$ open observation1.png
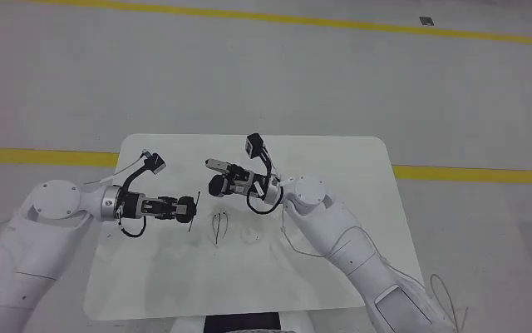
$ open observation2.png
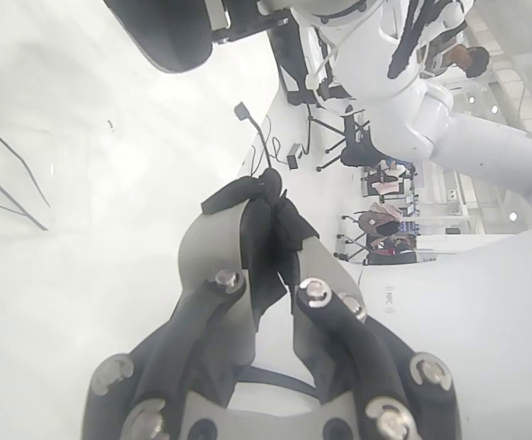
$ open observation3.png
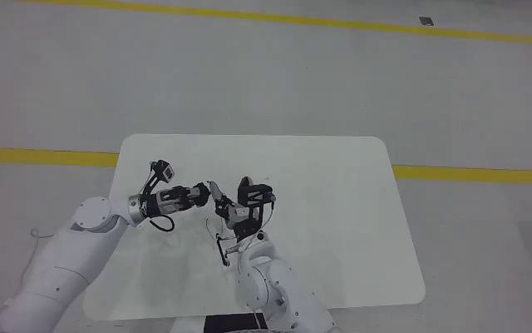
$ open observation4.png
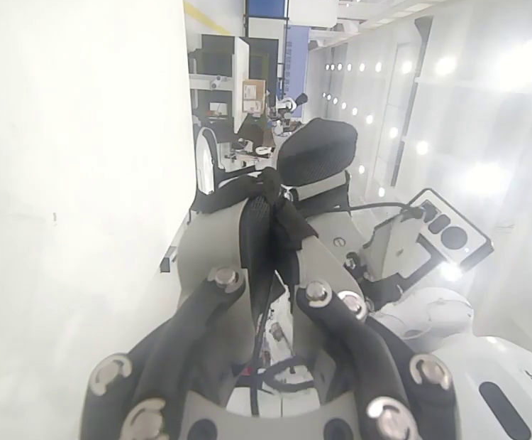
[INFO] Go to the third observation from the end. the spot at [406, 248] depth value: 3918 millimetres.
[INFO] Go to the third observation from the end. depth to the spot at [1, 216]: 248 millimetres.
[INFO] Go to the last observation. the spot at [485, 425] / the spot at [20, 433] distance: 459 millimetres.
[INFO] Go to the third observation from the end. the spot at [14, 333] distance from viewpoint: 254 millimetres.
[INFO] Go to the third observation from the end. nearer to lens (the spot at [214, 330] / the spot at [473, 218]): The spot at [214, 330].
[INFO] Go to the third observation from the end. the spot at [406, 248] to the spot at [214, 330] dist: 4247 millimetres.
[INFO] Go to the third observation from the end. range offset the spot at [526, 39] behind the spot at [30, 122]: 4559 millimetres.
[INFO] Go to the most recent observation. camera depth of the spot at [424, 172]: 5296 millimetres.
